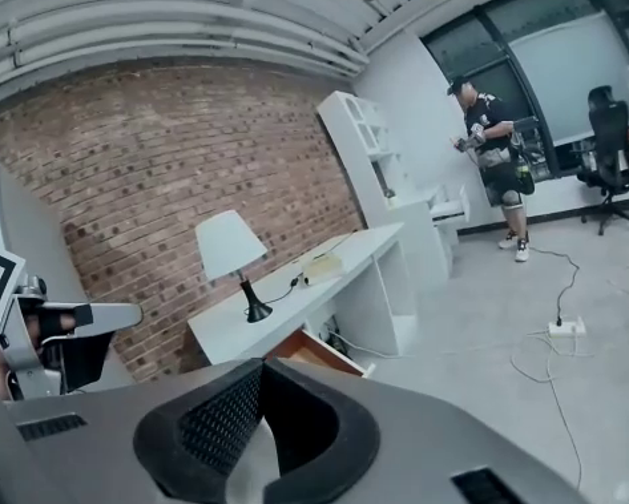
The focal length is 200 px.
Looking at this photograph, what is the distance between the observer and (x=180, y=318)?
2.766 ft

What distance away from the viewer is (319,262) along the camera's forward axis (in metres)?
0.865

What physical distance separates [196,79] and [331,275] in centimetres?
160.6

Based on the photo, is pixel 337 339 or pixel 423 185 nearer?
pixel 337 339

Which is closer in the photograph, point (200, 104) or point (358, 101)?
point (200, 104)

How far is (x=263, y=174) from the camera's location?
131.1 centimetres

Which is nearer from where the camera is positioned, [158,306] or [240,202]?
[158,306]

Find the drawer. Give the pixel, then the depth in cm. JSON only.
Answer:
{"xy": [307, 349], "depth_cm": 74.5}

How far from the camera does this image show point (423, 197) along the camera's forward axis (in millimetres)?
1712

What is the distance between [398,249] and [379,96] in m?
2.320

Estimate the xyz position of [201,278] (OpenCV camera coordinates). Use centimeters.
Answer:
(-59.4, 14.1, 95.1)

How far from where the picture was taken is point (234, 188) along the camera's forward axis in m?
1.151

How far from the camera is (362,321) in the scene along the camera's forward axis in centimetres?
122.6

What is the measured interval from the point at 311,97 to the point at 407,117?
124.5 centimetres

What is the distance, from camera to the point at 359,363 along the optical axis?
120.1 centimetres

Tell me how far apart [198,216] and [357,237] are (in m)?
0.971

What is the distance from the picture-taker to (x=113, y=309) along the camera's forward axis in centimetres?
13.4

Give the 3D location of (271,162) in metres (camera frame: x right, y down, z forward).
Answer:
(-0.289, -0.649, 1.372)
